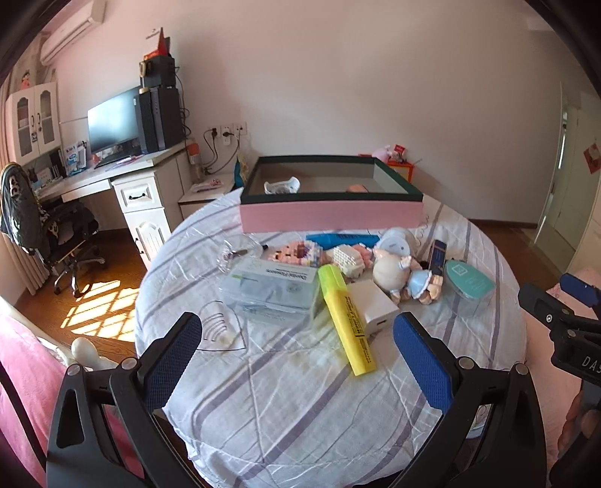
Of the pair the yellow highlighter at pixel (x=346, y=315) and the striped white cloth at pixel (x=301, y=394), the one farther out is the yellow highlighter.
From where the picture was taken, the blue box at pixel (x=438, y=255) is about 9.4 inches away.
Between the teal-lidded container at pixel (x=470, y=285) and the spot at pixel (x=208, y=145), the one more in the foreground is the teal-lidded container at pixel (x=470, y=285).
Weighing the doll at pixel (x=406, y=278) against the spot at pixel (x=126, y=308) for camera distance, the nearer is the doll at pixel (x=406, y=278).
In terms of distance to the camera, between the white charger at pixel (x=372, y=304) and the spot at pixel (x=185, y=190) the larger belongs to the spot at pixel (x=185, y=190).
